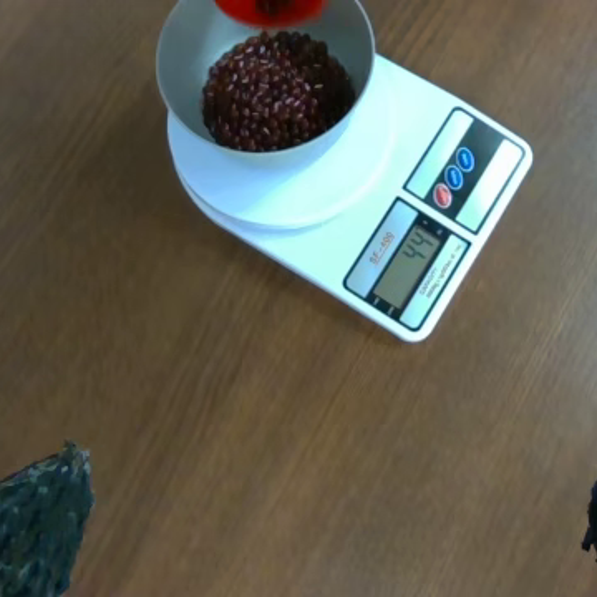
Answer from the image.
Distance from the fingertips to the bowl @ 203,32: 30.9 cm.
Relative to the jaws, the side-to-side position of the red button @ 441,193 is 5.9 cm right.
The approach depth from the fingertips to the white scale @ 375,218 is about 25.5 cm.
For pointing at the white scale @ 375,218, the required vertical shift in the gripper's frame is down.
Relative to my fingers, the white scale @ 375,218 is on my right.
